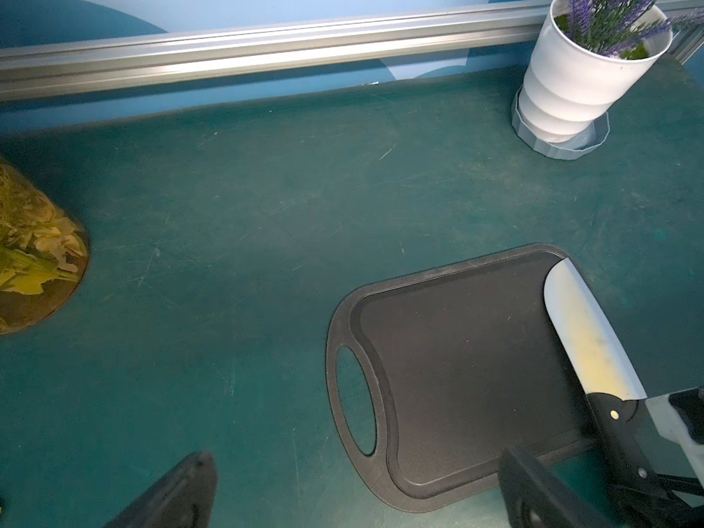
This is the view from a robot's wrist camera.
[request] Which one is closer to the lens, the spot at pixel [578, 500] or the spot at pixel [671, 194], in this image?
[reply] spot at pixel [578, 500]
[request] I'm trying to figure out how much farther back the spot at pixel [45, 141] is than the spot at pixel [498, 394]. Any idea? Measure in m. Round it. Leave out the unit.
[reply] 0.09
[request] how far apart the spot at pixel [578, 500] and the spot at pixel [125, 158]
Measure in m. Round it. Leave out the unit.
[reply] 0.47
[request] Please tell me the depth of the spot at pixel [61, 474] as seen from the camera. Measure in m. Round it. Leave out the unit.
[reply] 0.24
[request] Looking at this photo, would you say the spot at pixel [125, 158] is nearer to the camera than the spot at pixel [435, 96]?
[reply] yes
